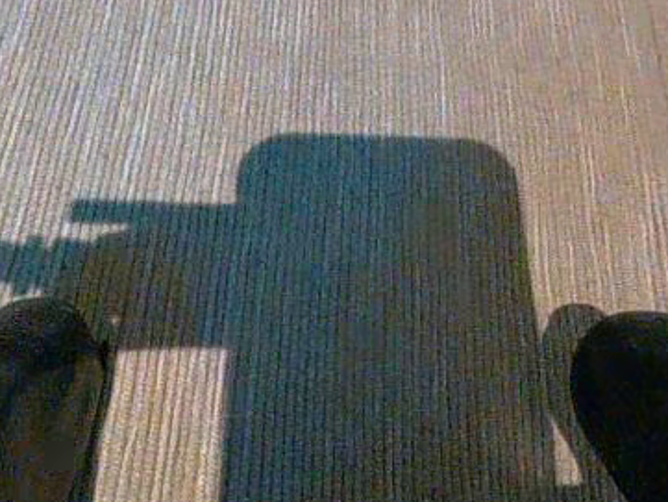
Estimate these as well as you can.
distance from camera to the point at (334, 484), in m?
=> 0.102
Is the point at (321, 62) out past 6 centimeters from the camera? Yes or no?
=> yes
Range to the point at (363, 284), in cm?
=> 12.0
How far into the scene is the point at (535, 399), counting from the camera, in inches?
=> 4.5
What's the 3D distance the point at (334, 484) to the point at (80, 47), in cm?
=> 8.6
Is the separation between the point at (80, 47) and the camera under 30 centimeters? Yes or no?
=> yes
